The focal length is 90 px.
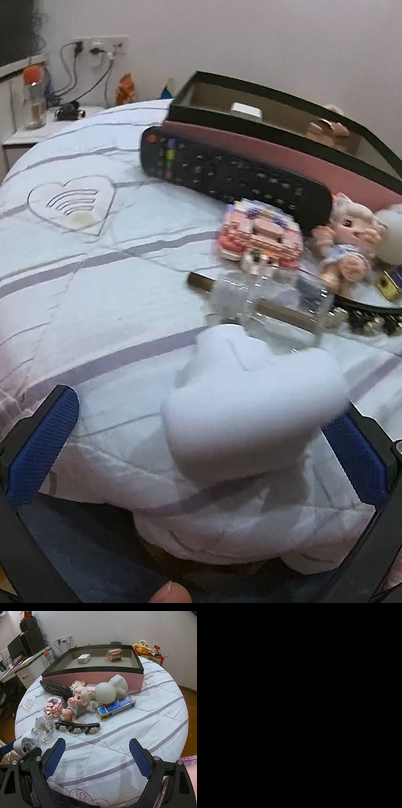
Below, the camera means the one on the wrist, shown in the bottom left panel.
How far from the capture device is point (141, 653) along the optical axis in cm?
78.1

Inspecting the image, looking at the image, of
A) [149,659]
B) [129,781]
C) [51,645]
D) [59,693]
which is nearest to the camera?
[129,781]

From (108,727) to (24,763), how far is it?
0.14 metres

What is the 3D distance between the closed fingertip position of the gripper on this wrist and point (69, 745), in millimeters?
58

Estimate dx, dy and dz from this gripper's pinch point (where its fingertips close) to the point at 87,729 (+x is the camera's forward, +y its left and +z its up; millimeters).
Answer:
(33, 18, 9)

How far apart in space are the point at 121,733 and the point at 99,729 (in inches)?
1.52

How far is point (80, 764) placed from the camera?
0.418 feet

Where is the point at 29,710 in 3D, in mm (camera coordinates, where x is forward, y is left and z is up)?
(219, 201, -1)

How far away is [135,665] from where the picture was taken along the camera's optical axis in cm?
25.1

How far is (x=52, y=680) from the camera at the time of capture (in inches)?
9.39

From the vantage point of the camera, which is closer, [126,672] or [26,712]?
[126,672]

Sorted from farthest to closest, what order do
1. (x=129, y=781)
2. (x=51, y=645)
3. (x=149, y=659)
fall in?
(x=51, y=645)
(x=149, y=659)
(x=129, y=781)

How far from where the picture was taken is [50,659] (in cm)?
93.9

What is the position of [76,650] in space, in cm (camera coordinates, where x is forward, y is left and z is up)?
(36.5, 10.0, 27.7)

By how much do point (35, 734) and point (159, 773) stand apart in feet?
0.70

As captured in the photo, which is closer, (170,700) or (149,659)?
(170,700)

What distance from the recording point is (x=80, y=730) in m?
0.16

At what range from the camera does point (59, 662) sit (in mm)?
307

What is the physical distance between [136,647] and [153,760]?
108.5 cm

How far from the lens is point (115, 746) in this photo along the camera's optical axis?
0.458 ft

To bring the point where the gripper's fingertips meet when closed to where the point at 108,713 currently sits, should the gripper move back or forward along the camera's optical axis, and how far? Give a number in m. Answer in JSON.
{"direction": "forward", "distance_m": 0.046}

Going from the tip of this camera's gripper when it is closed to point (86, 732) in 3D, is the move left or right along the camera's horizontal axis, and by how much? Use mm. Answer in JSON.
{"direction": "left", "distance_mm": 20}

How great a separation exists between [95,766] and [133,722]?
101 mm

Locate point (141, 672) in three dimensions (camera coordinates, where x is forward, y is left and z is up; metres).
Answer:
(0.181, -0.095, 0.082)

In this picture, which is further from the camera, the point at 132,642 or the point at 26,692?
the point at 132,642

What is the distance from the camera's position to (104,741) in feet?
0.49

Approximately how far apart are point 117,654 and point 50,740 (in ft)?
1.13
